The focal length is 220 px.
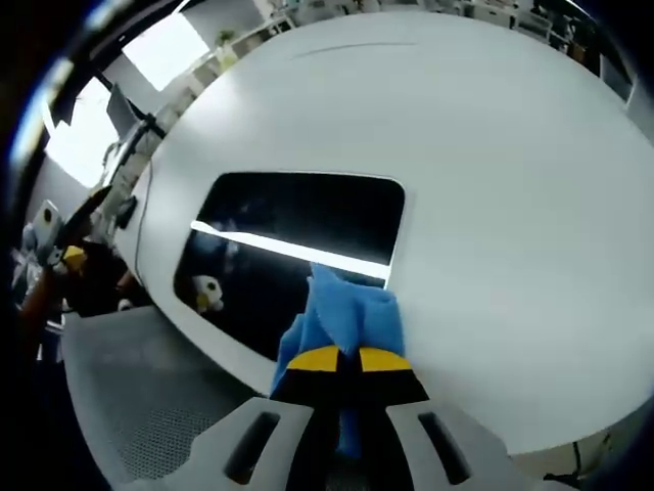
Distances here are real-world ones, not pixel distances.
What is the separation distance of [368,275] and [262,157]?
7.27 inches

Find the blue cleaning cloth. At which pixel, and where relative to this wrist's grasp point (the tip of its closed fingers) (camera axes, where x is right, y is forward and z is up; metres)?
(353, 322), offset (-0.003, -0.021, 0.018)

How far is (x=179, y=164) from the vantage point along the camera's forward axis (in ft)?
1.04

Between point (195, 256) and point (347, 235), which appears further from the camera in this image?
point (195, 256)

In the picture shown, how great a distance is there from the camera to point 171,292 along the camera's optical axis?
0.20 metres

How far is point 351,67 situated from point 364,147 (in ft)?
0.70

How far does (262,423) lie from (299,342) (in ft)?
0.24

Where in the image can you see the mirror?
[296, 220]

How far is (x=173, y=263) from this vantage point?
0.22 meters

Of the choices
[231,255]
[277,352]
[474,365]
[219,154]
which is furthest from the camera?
[219,154]

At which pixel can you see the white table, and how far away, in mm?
(510,183), 132 mm

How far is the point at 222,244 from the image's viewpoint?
7.56 inches

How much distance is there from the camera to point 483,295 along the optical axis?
119mm

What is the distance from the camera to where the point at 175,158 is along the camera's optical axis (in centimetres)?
34.2

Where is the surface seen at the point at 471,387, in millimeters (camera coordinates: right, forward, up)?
(89, 101, -90)

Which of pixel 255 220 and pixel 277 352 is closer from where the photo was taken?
pixel 277 352

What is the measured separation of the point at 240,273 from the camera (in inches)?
6.84

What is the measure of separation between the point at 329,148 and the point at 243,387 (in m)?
0.23

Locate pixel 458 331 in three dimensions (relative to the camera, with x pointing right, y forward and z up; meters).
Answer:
(0.078, 0.117, -0.053)

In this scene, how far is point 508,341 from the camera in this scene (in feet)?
0.34
